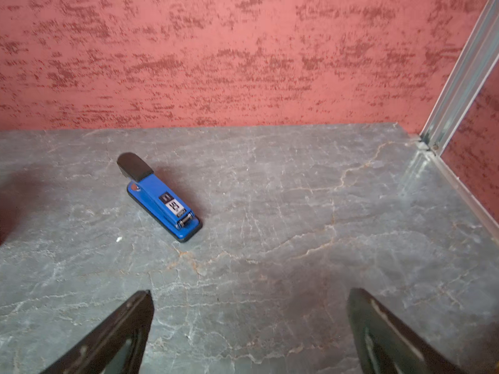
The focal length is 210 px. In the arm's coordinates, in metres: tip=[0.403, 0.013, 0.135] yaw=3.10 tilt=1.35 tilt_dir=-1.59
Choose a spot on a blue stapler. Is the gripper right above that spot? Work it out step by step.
Blue stapler: at (147, 190)
Going straight down, the gripper lands at: (260, 372)
Offset right in the picture ≈ -0.135 m
Offset up in the picture ≈ 0.160 m
Picture right, in the arm's axes = (cos(yaw), sin(yaw)) = (cos(3.10), sin(3.10)) = (-0.999, 0.042)
Picture up, in the arm's axes = (-sin(yaw), cos(yaw)) = (-0.042, -0.999)
Move = offset right · picture right + offset up · picture up = -0.135 · (-0.999, 0.042) + 0.160 · (-0.042, -0.999) = (0.128, -0.166) m
New position = tip + move = (0.403, 0.013) + (0.128, -0.166) = (0.531, -0.153) m
Distance to move = √(0.128² + (-0.166)²) = 0.210 m
Lined up (within 0.02 m)? 0.210 ≥ 0.02, so no
